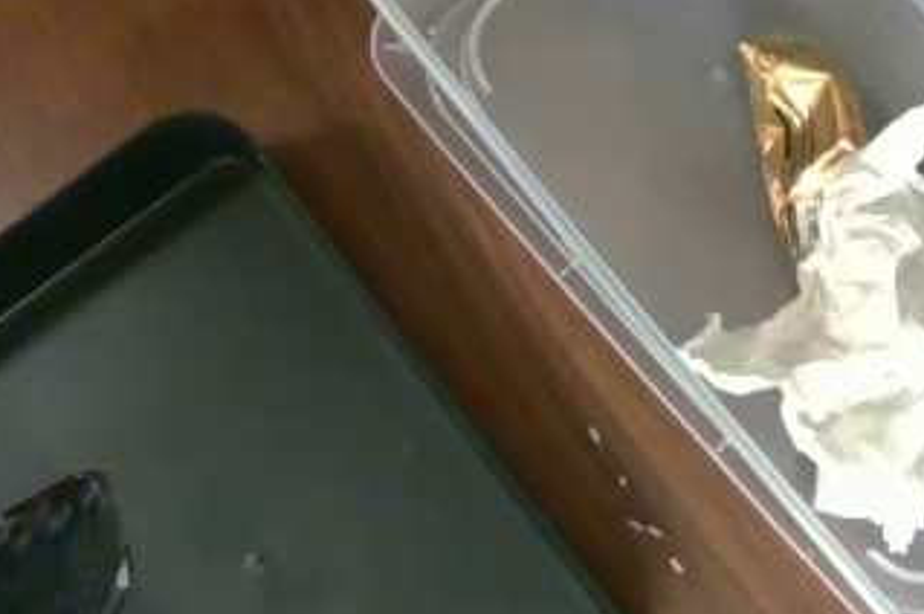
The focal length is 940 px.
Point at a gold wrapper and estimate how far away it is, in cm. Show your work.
Pixel: (803, 99)
Opposite edges: (761, 151), (863, 131)
Apparent span = sqrt((863 - 761)^2 + (151 - 131)^2) = 104 px
Real span ≈ 3.8 cm
Distance = focal length * real span / apparent span = 940 * 3.8 / 104 = 34.3 cm
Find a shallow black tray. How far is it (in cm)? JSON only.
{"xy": [160, 346], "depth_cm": 33.6}
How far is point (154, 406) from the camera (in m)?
0.333
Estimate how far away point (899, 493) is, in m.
0.304
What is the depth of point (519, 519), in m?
0.335
